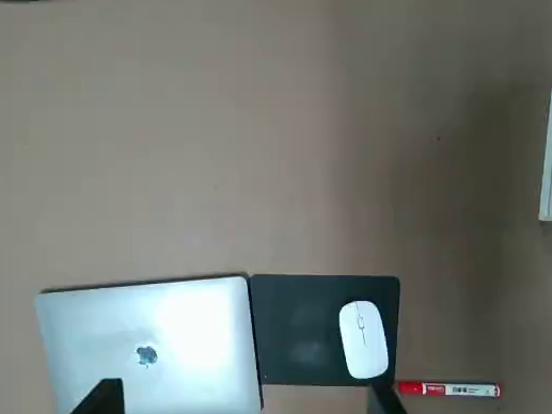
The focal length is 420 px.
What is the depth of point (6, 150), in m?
0.563
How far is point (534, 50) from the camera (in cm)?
51.8
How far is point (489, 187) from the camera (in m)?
0.547
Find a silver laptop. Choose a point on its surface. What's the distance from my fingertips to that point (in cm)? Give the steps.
Where the fingertips would meet: at (249, 385), depth ~ 15.6 cm
Silver laptop: at (175, 340), depth ~ 59.0 cm
Forward = object depth - fingertip depth = 59.0 - 15.6 = 43.4 cm
Right of the fingertips ~ -12.8 cm
Down from the fingertips ~ 7.7 cm
Straight-line distance = sqrt(forward**2 + right**2 + down**2) = sqrt(43.4**2 + (-12.8)**2 + 7.7**2) = 45.9 cm
